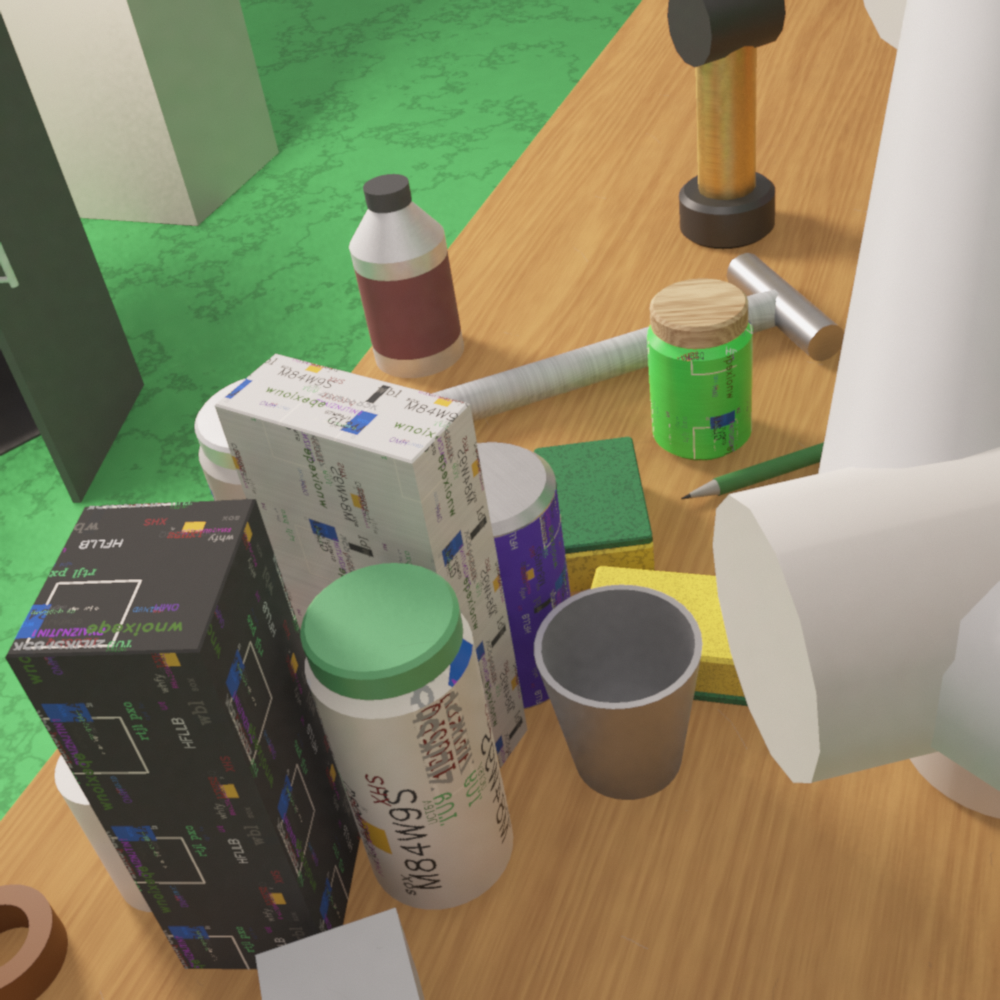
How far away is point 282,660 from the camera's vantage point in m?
0.447

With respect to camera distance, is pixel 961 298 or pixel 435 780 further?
pixel 435 780

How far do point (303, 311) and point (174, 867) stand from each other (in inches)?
74.80

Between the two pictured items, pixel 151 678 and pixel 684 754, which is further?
pixel 684 754

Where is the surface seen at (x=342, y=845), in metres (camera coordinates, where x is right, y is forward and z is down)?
(-0.068, 0.513, 0.148)

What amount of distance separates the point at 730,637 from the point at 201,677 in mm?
168

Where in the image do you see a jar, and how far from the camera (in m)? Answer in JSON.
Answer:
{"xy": [700, 368], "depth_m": 0.668}

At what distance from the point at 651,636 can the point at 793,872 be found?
0.117 metres

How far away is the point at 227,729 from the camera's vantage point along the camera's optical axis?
0.395 metres

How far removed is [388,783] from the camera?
17.66 inches

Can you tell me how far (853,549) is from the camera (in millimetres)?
263

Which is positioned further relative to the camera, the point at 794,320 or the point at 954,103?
the point at 794,320

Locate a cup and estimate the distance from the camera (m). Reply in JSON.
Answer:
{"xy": [621, 667], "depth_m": 0.559}

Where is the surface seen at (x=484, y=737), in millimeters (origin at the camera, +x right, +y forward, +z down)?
(-6, 466, 93)

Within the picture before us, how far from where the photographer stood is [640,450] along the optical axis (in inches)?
28.87

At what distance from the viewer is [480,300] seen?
89.6 cm

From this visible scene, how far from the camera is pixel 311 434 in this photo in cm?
45.2

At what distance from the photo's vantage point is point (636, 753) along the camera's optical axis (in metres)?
0.510

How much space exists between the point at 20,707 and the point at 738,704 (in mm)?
1254
